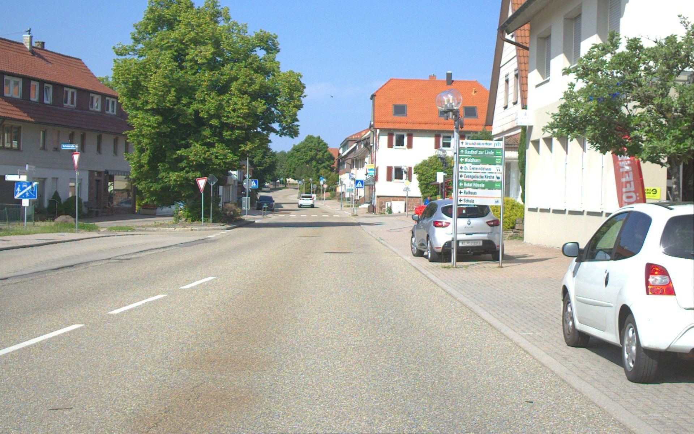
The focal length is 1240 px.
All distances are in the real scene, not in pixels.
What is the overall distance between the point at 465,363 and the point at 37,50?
71086 mm

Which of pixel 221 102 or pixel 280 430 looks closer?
pixel 280 430

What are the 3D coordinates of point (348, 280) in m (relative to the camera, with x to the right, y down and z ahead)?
(0.07, 1.28, 23.33)

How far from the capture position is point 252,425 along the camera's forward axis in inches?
333

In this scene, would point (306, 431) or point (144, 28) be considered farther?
point (144, 28)

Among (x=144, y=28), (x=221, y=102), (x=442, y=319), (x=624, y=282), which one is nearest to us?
(x=624, y=282)

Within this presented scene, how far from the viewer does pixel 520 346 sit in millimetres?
12907

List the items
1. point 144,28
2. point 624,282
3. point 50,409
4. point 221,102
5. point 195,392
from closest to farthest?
point 50,409
point 195,392
point 624,282
point 221,102
point 144,28

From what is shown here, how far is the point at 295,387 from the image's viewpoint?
10.1m

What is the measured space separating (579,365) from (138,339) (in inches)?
191

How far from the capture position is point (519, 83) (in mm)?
49735

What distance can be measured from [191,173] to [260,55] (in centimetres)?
818

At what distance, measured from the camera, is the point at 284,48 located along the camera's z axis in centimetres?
6631

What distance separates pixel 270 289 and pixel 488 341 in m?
8.19

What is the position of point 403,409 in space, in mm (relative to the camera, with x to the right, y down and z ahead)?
(432, 1444, 9132)

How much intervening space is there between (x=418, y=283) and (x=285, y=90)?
4287cm

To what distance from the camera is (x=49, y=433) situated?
26.9 ft

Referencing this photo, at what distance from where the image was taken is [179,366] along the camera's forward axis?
11366 mm

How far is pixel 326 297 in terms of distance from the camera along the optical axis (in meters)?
19.5

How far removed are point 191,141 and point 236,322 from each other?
4749cm

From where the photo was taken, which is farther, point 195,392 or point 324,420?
point 195,392

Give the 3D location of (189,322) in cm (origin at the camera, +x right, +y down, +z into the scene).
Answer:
(-191, 135, 1532)

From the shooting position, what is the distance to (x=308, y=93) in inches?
2535
